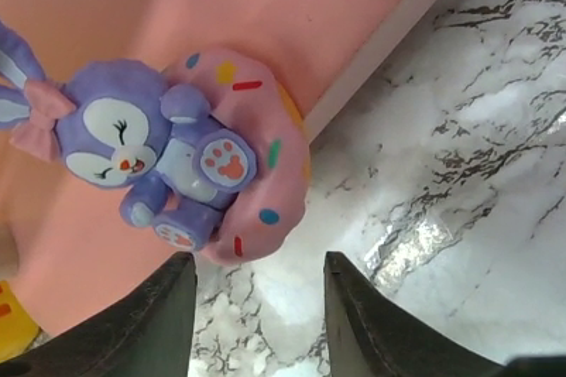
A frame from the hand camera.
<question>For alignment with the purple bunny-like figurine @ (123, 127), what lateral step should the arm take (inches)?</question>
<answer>Maybe 1.3in to the left.</answer>
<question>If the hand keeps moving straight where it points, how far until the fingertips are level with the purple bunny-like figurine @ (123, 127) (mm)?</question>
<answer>I'd say 20mm.</answer>
